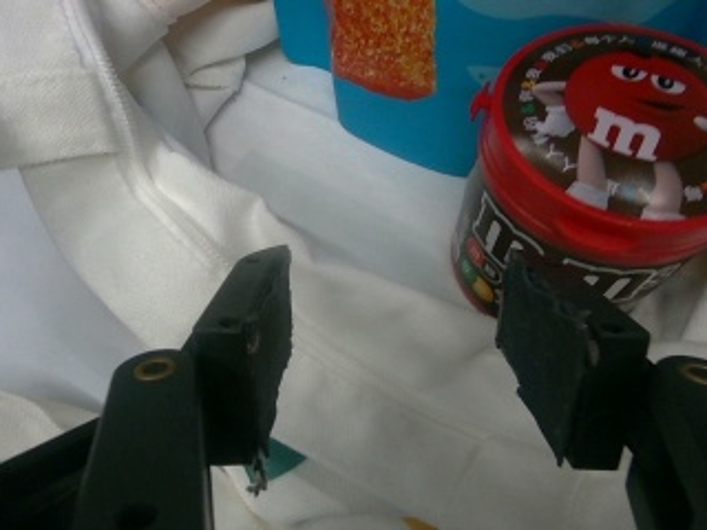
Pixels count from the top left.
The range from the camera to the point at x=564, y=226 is 10.7 cm.
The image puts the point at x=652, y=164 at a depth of 10.2 cm.
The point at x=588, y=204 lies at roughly 10.1 cm from the camera.
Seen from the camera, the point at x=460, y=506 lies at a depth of 11.8 cm.
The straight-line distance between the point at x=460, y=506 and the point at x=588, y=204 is 7.8 cm.
